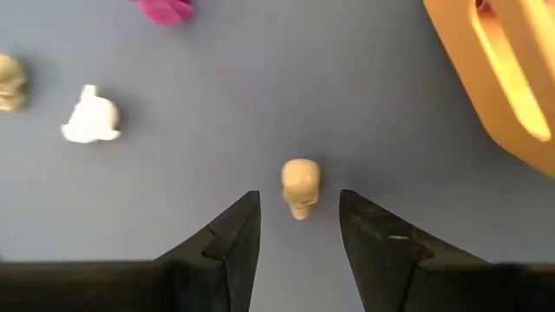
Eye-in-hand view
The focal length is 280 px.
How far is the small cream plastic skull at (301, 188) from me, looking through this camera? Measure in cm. About 10 cm
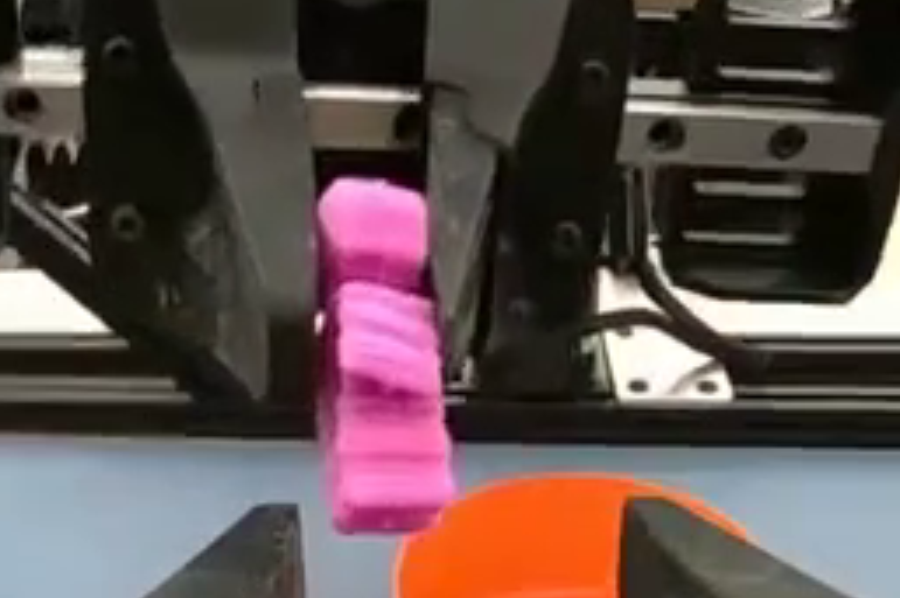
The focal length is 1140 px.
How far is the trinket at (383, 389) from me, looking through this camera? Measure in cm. About 11 cm
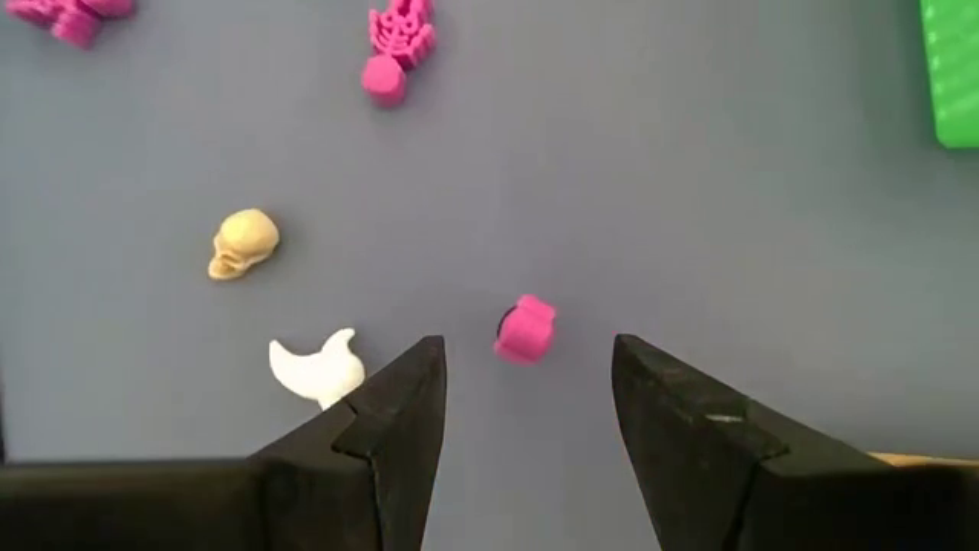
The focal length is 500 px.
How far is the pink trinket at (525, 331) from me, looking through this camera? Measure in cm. About 12 cm
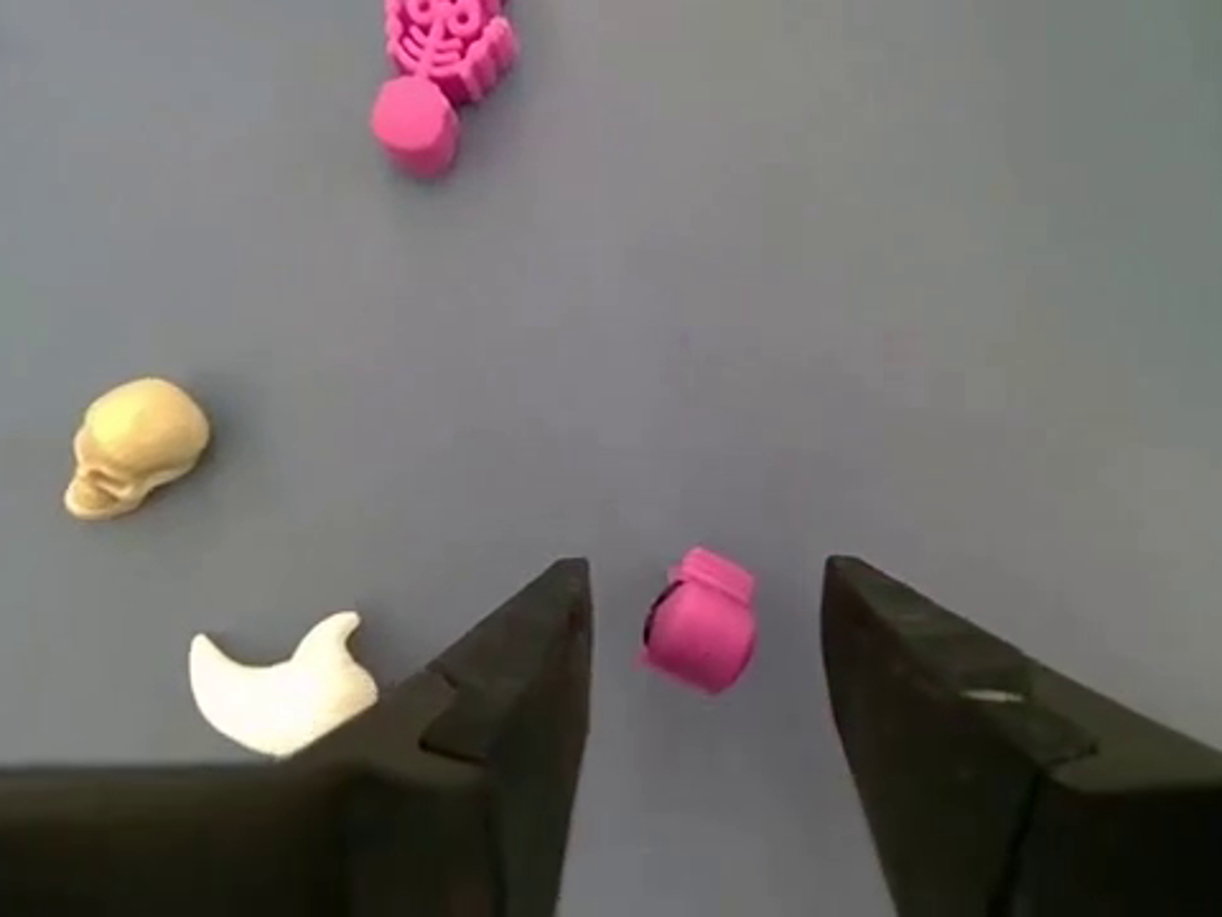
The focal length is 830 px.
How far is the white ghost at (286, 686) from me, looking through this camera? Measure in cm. About 12 cm
